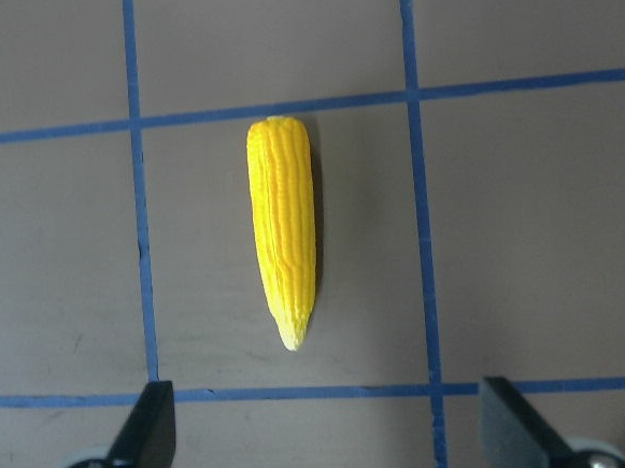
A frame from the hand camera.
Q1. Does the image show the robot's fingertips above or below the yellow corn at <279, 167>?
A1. The robot's fingertips appear below the yellow corn at <279, 167> in the image.

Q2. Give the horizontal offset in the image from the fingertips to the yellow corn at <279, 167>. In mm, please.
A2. 16 mm to the left, roughly.

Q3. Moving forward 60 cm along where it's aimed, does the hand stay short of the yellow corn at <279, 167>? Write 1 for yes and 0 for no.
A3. 0

